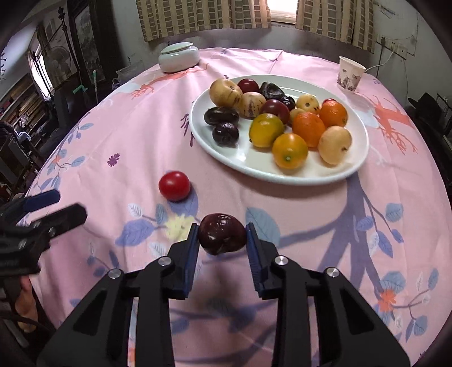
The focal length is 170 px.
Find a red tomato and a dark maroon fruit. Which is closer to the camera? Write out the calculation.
Red tomato: at (175, 185), depth ≈ 16.6 cm
Dark maroon fruit: at (222, 233), depth ≈ 10.6 cm
Depths: 10.6 < 16.6
Closer: dark maroon fruit
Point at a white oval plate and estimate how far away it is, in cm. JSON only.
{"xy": [243, 158], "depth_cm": 19.7}
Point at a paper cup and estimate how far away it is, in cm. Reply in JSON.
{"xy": [350, 70], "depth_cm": 25.2}
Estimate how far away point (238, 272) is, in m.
0.132
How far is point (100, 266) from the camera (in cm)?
13.9
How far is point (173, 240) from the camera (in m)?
0.153
